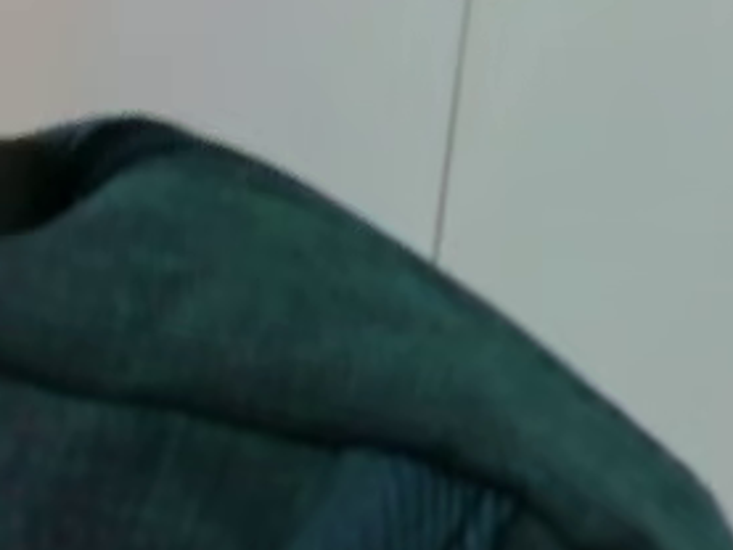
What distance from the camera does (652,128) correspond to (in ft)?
1.72

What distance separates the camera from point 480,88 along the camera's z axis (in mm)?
597

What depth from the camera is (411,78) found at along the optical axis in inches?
24.78

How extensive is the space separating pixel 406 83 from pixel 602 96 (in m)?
0.11

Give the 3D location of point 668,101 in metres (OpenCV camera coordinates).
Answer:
(0.099, -0.057, 0.518)

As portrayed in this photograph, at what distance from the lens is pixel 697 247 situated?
50.3 cm

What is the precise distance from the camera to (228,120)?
734 mm

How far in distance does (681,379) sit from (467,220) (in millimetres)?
124

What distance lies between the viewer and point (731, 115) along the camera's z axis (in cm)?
49.5

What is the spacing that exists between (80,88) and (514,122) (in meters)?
0.34

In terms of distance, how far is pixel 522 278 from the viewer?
56.9cm

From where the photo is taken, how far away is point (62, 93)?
86.6 centimetres

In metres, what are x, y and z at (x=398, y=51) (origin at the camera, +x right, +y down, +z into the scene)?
(0.013, -0.089, 0.638)

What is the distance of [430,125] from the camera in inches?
24.33

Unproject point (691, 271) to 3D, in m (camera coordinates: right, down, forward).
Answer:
(0.104, -0.001, 0.503)
